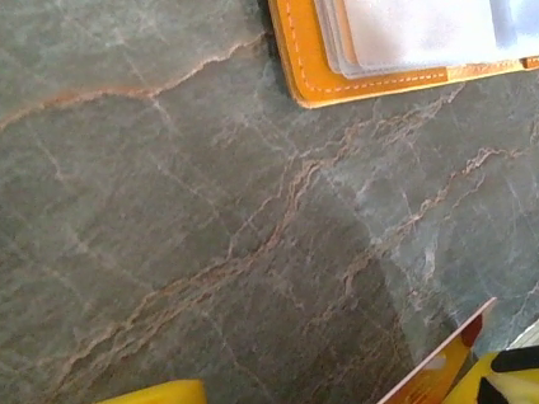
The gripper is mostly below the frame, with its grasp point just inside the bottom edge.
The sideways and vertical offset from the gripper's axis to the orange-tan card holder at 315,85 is 0.6 centimeters left and 4.9 centimeters up.
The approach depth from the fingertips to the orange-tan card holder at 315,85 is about 4.7 centimeters.
